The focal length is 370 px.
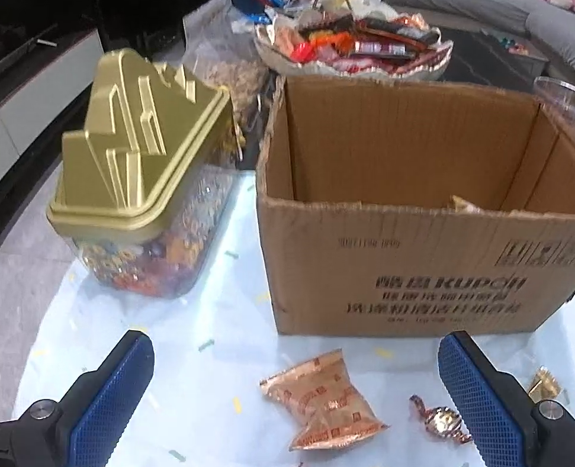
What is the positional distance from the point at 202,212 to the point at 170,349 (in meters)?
0.126

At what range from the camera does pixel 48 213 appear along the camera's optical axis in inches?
10.42

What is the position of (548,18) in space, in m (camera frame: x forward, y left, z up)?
(1.128, -1.187, 0.989)

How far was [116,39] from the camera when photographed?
1.489 metres

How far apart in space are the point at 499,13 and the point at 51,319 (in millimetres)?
2014

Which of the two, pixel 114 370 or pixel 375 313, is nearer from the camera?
pixel 114 370

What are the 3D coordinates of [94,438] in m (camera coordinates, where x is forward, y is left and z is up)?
(0.066, 0.045, -0.048)

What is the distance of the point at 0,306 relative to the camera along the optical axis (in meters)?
0.809

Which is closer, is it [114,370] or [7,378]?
[114,370]

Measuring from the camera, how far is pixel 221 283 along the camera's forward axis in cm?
32.7

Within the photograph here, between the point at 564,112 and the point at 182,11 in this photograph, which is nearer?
the point at 564,112

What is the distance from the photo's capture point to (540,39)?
1201mm

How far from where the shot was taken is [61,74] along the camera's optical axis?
3.667 feet

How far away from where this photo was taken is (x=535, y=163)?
27.0 centimetres

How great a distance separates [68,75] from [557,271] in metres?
1.572

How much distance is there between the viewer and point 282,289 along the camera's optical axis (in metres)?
0.232

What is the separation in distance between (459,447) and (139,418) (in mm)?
246

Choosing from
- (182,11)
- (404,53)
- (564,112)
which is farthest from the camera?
(182,11)

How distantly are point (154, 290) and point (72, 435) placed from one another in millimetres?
268

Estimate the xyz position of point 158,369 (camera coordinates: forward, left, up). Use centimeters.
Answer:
(27.3, 10.7, -11.2)

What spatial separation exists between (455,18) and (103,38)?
1679 millimetres

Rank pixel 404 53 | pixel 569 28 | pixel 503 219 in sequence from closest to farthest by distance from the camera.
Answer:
pixel 503 219 < pixel 404 53 < pixel 569 28

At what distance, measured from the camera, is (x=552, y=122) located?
0.235 meters
